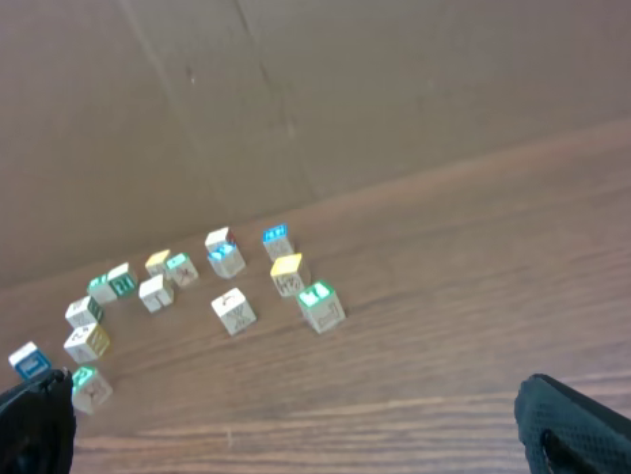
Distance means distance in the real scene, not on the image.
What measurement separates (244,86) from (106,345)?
36.9 cm

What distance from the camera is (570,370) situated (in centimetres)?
27.8

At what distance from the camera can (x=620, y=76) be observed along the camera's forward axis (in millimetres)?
511

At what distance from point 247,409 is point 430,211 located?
29.5 centimetres

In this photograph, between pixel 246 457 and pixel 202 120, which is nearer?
pixel 246 457

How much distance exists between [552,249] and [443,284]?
0.096 meters

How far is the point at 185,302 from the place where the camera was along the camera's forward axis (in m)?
0.537

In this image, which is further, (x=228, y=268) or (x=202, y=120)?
(x=202, y=120)

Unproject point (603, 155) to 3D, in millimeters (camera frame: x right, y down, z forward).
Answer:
(308, -87, 472)

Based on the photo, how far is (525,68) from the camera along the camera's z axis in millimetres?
522

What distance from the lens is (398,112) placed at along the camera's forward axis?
0.572 metres

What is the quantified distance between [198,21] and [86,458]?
498 mm

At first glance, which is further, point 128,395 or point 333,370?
point 128,395

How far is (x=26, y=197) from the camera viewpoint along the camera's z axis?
0.747 m

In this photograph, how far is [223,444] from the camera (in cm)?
32.8

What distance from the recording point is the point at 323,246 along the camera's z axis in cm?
52.9

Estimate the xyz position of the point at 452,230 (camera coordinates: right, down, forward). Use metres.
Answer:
(0.141, -0.007, 0.457)

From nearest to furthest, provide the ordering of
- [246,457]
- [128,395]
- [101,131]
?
[246,457]
[128,395]
[101,131]

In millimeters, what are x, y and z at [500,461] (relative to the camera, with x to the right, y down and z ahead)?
(103, 125, 247)

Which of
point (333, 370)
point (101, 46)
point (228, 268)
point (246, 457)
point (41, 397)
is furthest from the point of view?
point (101, 46)

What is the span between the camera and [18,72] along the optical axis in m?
0.626

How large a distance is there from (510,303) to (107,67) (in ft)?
1.919

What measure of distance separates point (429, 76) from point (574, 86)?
0.558 feet
